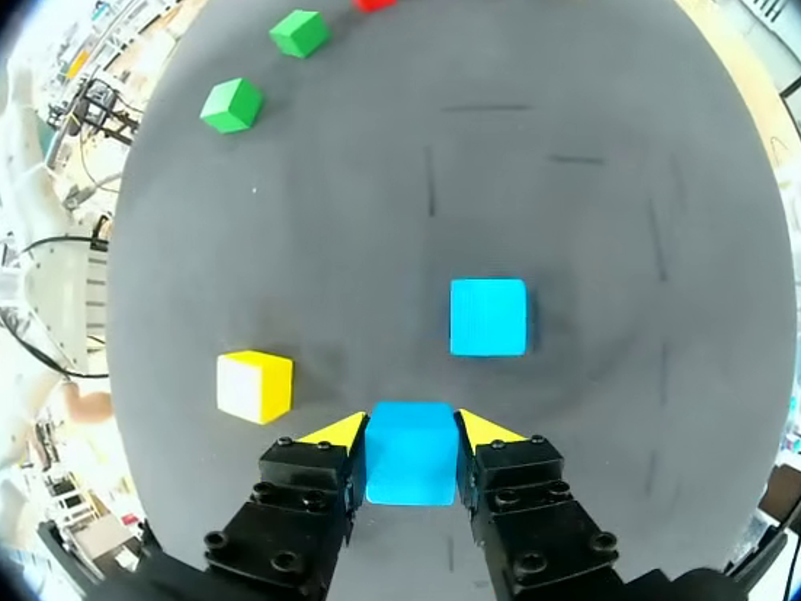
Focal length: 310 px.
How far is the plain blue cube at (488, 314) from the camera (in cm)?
12.1
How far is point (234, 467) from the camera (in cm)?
16.0
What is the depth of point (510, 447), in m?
0.072
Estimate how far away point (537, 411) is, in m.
0.140
